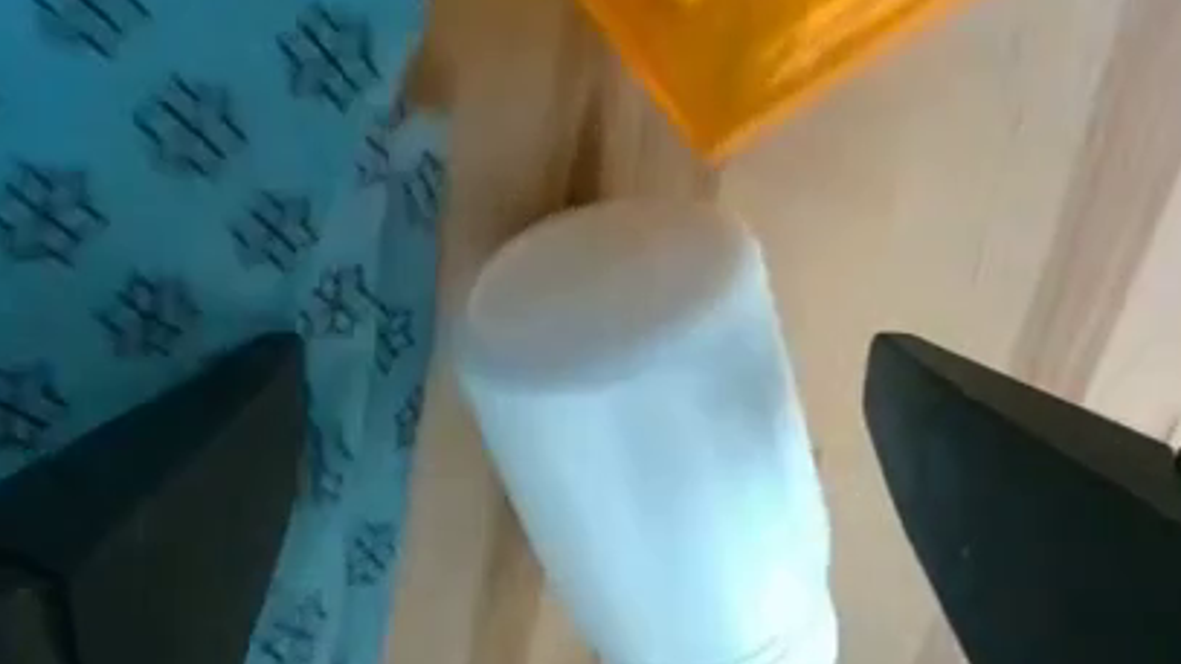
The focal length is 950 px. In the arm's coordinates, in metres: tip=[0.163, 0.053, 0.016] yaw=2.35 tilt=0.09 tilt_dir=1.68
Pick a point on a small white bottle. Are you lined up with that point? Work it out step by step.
Small white bottle: at (657, 476)
Going straight down, the gripper lands at: (614, 388)
Gap right in the picture ~ 0.003 m
Gap up in the picture ~ -0.004 m
Picture right, in the arm's axes = (cos(yaw), sin(yaw)) = (cos(2.35), sin(2.35)) = (-0.703, 0.711)
Picture up, in the arm's axes = (-sin(yaw), cos(yaw)) = (-0.711, -0.703)
Move = gap right * picture right + gap up * picture up = 0.003 * (-0.703, 0.711) + (-0.004) * (-0.711, -0.703) = (0.001, 0.005) m
Goal = tip + move = (0.163, 0.053) + (0.001, 0.005) = (0.164, 0.058) m
Length of the move = sqrt(0.001**2 + 0.005**2) = 0.005 m
Lined up (within 0.02 m)? 0.005 < 0.02, so yes
